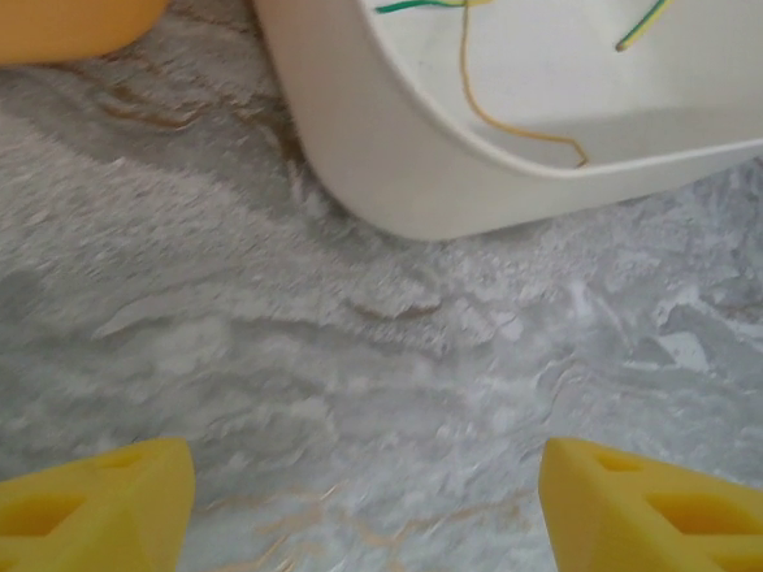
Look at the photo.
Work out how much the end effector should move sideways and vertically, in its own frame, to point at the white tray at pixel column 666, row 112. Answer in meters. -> Move 0.179 meters right and 0.030 meters up.
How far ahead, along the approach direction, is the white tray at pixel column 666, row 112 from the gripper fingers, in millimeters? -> 246 millimeters more.
